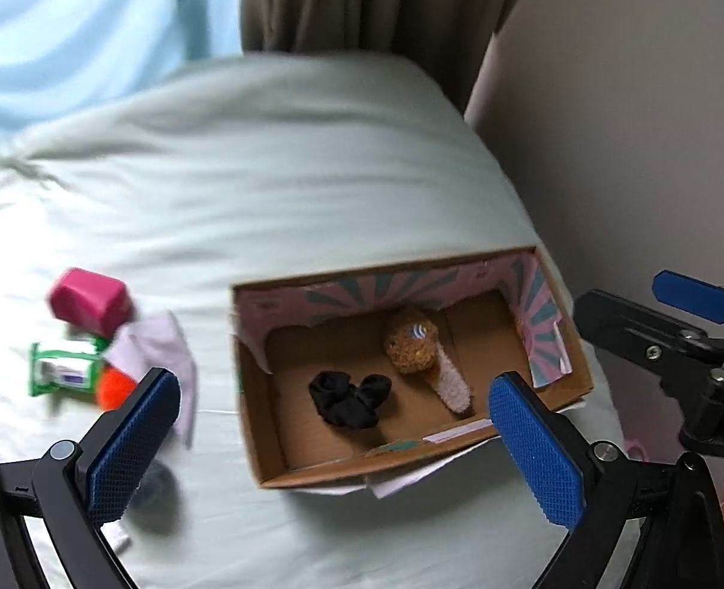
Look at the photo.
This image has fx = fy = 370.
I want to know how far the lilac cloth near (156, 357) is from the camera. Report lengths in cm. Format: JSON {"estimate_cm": 31.7}
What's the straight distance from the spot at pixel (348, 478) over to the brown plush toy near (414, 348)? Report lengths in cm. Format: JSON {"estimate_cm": 14.1}
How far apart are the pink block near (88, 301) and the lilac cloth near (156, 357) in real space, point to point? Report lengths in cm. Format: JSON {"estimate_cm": 10.2}
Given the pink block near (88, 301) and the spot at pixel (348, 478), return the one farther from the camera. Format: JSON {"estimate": "pink block near (88, 301)"}
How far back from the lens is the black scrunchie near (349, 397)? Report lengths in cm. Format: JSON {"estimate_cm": 33.1}
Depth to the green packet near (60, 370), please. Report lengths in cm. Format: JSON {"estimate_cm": 28.9}
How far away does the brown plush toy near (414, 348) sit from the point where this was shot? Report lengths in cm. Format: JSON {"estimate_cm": 34.7}
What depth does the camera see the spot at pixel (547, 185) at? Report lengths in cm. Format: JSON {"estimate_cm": 62.6}
